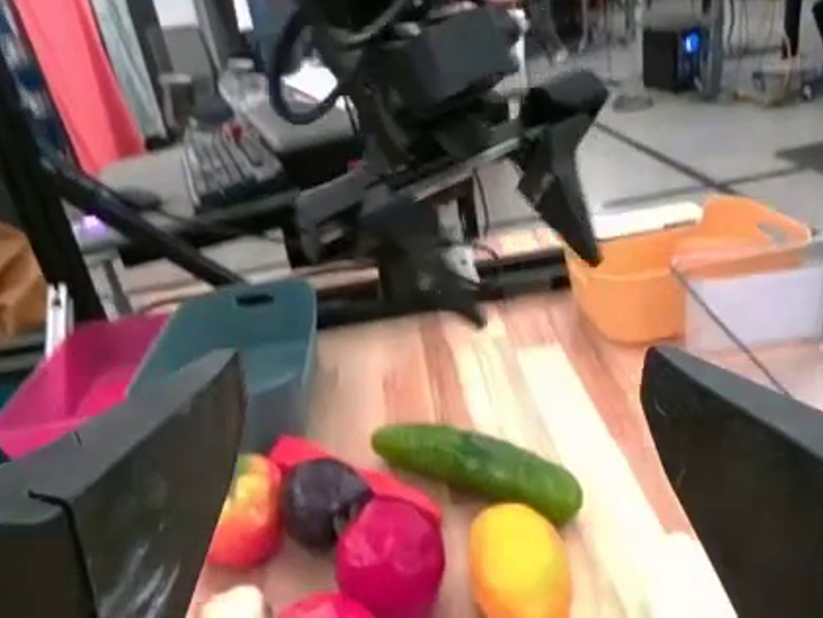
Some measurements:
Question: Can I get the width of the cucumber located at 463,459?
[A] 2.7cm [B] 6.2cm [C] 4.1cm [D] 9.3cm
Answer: [C] 4.1cm

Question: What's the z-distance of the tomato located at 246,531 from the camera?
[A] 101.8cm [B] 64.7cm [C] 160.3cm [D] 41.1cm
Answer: [D] 41.1cm

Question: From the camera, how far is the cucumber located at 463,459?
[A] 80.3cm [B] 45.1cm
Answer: [B] 45.1cm

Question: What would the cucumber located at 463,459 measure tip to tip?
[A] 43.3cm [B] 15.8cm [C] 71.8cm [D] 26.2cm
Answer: [B] 15.8cm

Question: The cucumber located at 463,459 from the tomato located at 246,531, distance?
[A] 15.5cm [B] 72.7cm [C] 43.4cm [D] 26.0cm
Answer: [A] 15.5cm

